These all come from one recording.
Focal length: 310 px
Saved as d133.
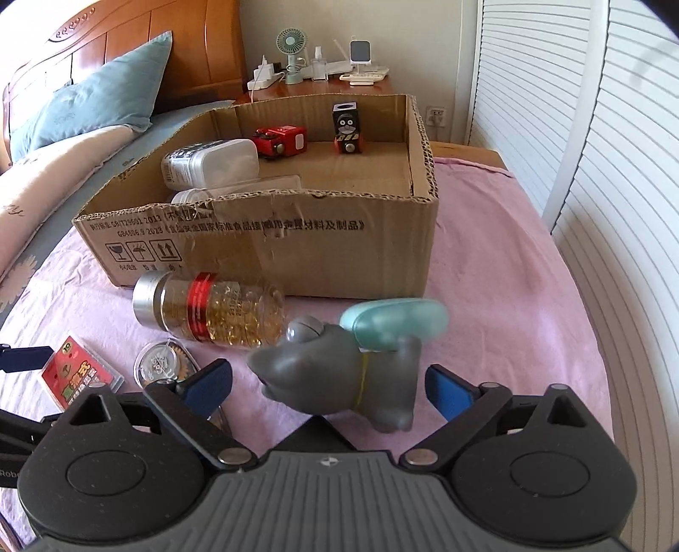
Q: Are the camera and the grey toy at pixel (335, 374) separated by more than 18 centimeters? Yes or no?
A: No
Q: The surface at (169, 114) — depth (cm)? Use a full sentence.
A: Looking through the camera, the surface at (169, 114) is about 87.7 centimeters away.
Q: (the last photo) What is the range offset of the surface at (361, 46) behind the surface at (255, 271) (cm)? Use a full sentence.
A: The camera's distance to the surface at (361, 46) is greater than its distance to the surface at (255, 271) by 56.4 centimeters.
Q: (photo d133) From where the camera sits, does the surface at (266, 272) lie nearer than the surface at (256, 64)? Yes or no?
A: Yes
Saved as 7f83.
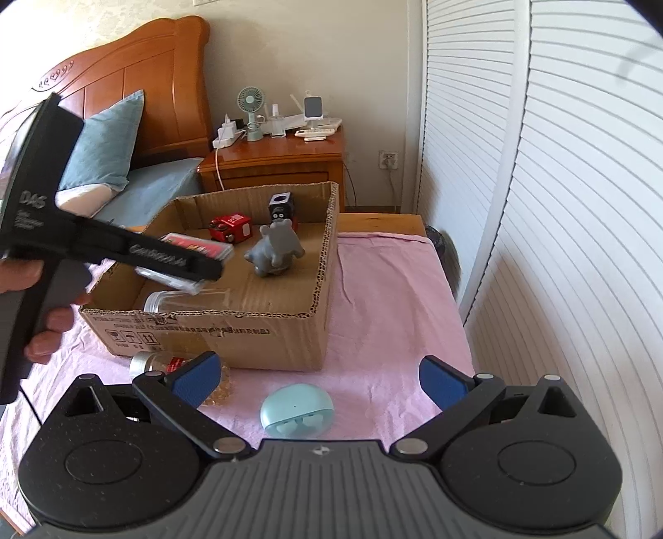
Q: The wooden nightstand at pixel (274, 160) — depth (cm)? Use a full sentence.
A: The wooden nightstand at pixel (274, 160) is at a depth of 87.5 centimeters.
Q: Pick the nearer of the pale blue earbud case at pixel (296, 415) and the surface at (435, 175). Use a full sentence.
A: The pale blue earbud case at pixel (296, 415) and the surface at (435, 175) differ in depth, and the closer of them is the pale blue earbud case at pixel (296, 415).
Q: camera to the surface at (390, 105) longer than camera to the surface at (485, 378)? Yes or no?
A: Yes
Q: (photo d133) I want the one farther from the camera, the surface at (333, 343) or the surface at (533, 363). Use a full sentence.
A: Looking at the surface at (333, 343) and the surface at (533, 363), the one further back is the surface at (533, 363).
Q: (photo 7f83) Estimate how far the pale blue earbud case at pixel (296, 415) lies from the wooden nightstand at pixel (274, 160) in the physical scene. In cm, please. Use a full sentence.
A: The distance from the wooden nightstand at pixel (274, 160) to the pale blue earbud case at pixel (296, 415) is 81.8 centimeters.
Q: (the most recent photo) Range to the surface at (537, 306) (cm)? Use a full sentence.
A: The surface at (537, 306) appears at a camera distance of 39.0 centimeters.
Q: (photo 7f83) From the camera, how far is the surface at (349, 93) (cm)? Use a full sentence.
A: The z-distance from the camera to the surface at (349, 93) is 106.0 centimeters.
